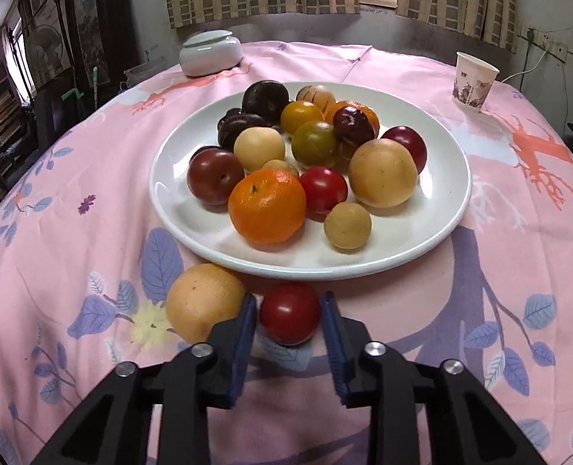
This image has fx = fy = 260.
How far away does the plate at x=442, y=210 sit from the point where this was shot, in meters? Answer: 0.149 m
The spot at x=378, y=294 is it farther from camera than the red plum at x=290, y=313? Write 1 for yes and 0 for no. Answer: 1
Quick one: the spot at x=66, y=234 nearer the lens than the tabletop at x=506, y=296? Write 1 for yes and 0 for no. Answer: 0
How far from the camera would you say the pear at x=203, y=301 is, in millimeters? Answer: 116 mm
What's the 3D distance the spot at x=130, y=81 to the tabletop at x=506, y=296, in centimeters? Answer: 130.1 cm
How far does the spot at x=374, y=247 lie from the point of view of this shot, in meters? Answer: 0.151 m
